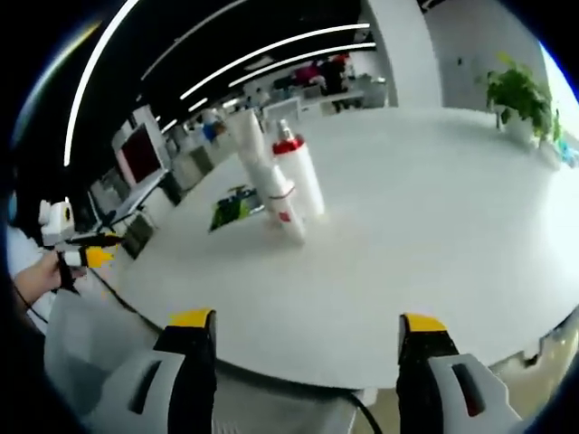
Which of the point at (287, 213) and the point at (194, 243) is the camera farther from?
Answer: The point at (194, 243)
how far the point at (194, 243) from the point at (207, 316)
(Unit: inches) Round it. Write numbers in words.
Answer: Thirteen inches
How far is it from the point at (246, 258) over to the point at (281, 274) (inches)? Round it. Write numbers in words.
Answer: Three inches
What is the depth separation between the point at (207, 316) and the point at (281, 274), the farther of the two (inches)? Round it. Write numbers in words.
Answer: Six inches
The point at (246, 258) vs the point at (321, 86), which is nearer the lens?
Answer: The point at (246, 258)
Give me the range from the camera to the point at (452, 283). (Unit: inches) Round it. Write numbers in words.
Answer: Six inches
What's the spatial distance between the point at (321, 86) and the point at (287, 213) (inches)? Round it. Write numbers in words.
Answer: One hundred seventy-three inches
